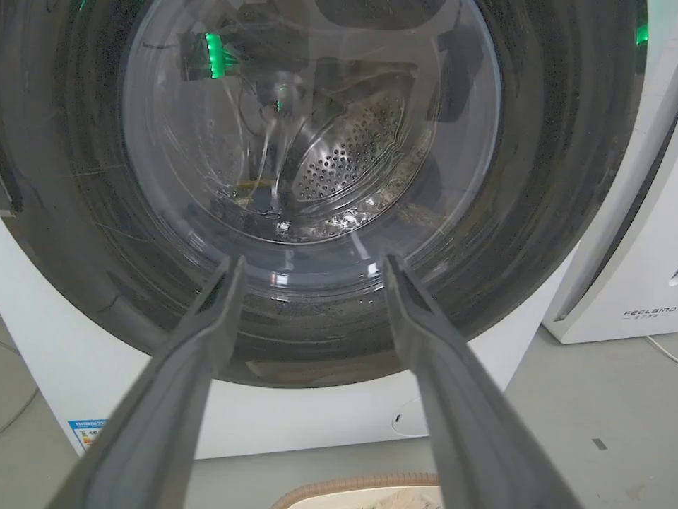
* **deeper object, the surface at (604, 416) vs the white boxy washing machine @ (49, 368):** surface at (604, 416)
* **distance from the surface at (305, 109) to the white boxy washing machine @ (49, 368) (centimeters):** 39.1
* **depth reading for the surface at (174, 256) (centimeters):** 31.2
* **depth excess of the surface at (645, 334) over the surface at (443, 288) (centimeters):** 45.8
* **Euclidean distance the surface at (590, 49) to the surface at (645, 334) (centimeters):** 84.6
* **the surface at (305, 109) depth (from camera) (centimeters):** 31.0
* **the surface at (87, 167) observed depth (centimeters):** 25.0
